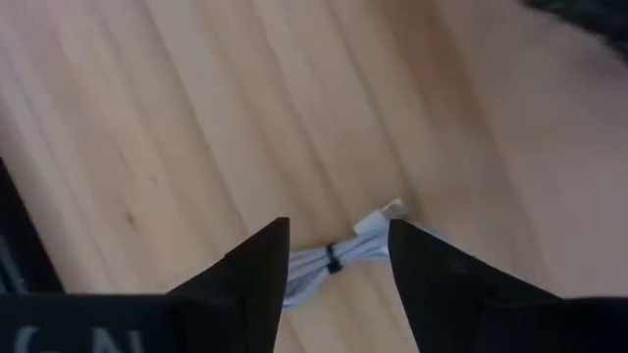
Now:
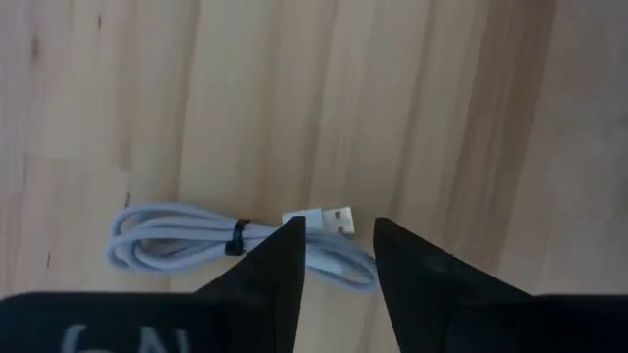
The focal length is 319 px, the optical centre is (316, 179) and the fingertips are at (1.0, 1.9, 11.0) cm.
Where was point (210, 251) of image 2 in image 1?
[318, 277]
